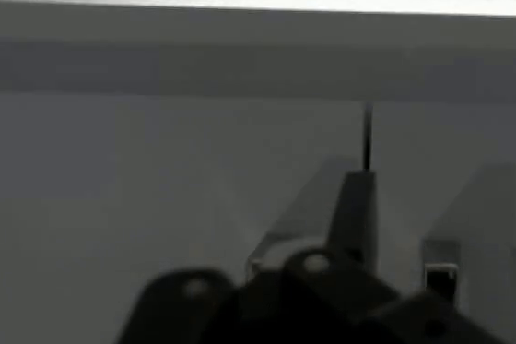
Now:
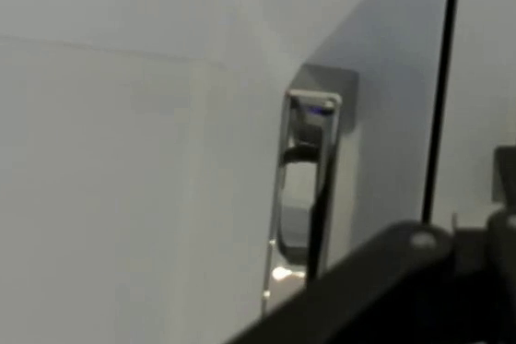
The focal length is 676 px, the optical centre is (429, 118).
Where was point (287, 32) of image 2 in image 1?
[254, 214]
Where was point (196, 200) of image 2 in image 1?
hidden
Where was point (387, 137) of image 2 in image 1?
hidden
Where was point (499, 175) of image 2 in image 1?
on the gripper
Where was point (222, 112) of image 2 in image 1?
hidden
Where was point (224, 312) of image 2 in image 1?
out of view
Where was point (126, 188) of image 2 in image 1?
hidden
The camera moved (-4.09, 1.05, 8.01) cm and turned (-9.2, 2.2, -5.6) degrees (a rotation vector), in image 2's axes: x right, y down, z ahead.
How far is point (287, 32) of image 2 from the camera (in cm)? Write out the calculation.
Same point in image 1: (254, 214)
Lens distortion: small
Corrected for the turn = (254, 214) rotated by (9.2, -2.2, 5.6) degrees = (224, 87)
Shift in x = 224 − 287 = -63 px
Pixels from centre = 224 − 429 = -205 px
Depth = (focal length × move right − pixels from centre × move ahead) ÷ shift = (676 × (-4.09) − (-205) × 8.01) ÷ (-63) = (-2764.84 − (-1642.05)) ÷ (-63) = -1122.79 ÷ (-63) = 17.8 cm
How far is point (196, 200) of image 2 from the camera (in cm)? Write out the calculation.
Same point in image 1: hidden, so can't triangulate
Depth ≈ 17.8 cm
